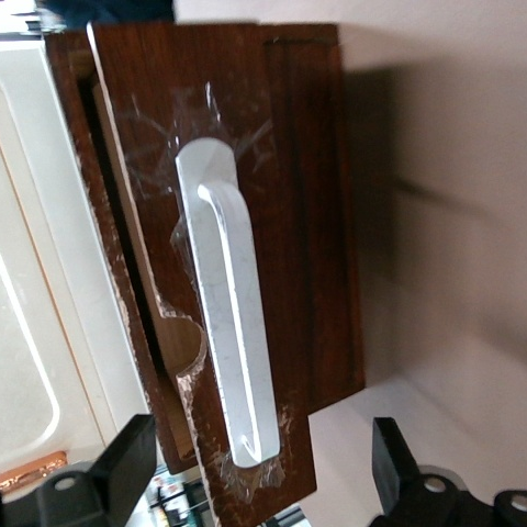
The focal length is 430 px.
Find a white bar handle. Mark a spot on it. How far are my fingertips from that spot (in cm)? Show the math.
Where the fingertips would meet: at (259, 406), depth: about 16.3 cm
White bar handle: at (227, 324), depth: about 23.9 cm
Ahead = object depth - fingertip depth = 23.9 - 16.3 = 7.6 cm
Right of the fingertips: about -2.3 cm
Down from the fingertips: about -2.2 cm
Total distance = sqrt(ahead^2 + right^2 + down^2) = sqrt(7.6^2 + (-2.3)^2 + (-2.2)^2) = 8.2 cm
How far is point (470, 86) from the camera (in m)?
0.238
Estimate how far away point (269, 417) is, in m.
0.243
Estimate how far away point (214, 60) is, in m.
0.203
